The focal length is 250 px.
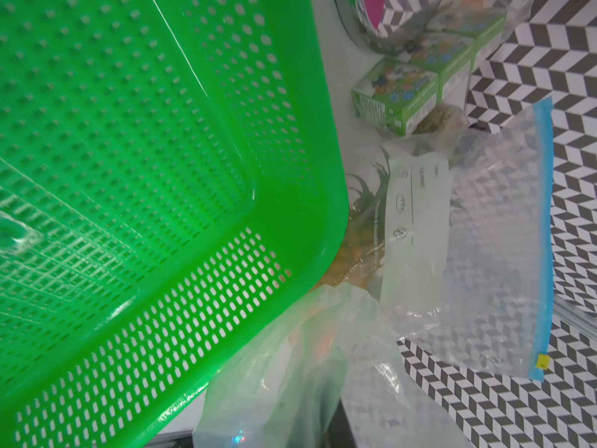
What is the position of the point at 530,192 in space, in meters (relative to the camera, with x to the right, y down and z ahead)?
(0.230, -0.029, 0.243)

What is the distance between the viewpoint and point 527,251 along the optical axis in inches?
9.48

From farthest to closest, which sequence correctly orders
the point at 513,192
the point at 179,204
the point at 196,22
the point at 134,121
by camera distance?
the point at 513,192 > the point at 179,204 > the point at 134,121 > the point at 196,22

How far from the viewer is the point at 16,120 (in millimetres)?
145

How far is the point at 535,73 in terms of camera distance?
0.337 metres

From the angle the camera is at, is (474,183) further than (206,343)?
Yes

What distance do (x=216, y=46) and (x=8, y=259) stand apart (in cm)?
18.8

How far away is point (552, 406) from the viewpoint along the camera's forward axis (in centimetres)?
53.1

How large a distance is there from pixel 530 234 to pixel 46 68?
1.268 ft

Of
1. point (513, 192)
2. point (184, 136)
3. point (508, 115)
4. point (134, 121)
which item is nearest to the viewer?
point (134, 121)

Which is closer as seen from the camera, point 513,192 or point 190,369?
point 190,369

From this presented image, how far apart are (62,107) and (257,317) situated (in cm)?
18.3

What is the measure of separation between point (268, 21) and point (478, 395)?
827 mm

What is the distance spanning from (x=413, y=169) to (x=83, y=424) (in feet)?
1.104

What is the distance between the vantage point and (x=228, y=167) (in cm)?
23.0

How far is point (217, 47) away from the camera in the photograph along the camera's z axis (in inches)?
5.97

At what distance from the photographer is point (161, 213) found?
0.703 feet

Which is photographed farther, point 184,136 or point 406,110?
point 406,110

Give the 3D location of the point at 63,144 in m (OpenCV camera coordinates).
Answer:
(-0.144, -0.045, 0.159)

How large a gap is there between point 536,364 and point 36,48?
0.432 meters

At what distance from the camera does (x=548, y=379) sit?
55.5 cm

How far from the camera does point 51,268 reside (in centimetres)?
18.6

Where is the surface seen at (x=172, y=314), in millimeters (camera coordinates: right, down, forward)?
(-114, 79, 226)
